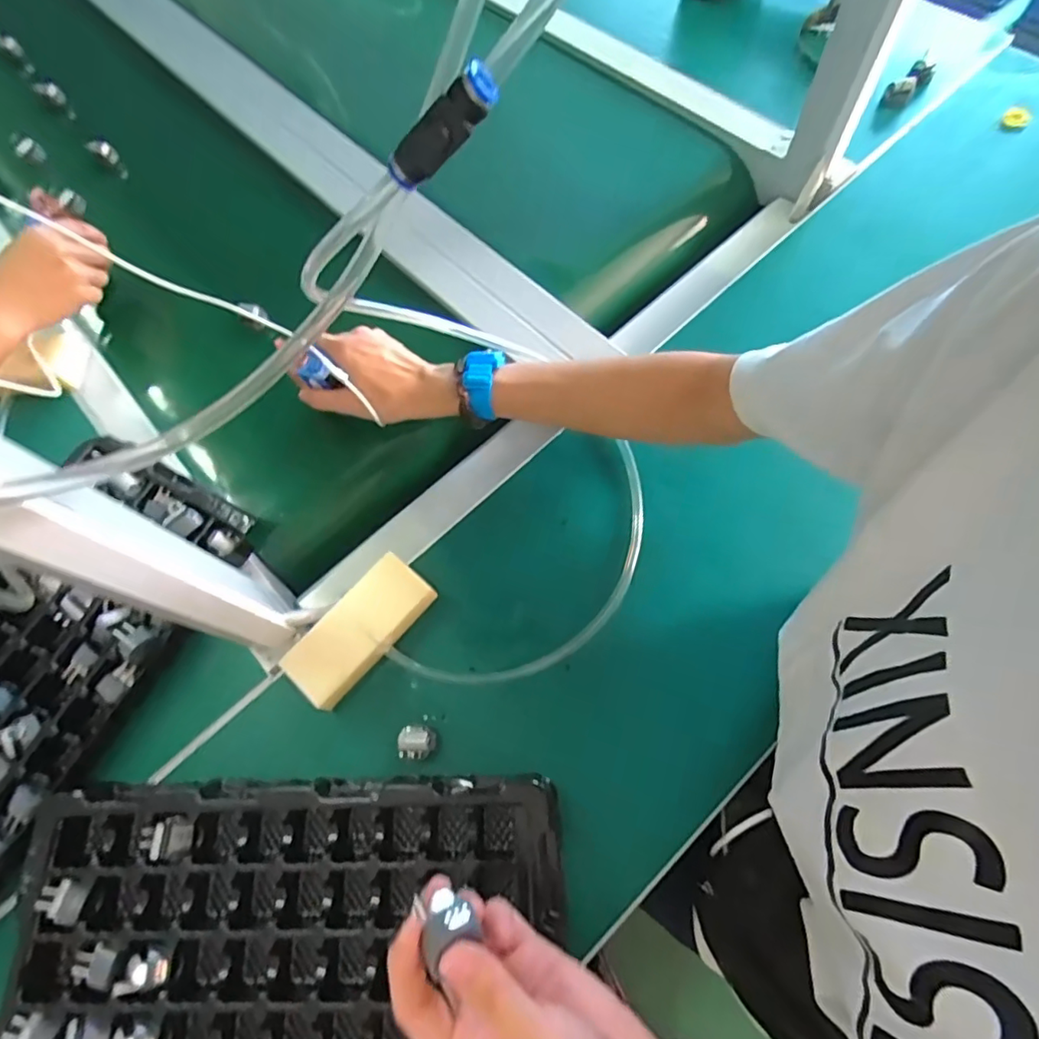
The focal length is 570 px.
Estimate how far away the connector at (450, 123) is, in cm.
20.4
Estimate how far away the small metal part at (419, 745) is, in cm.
42.6
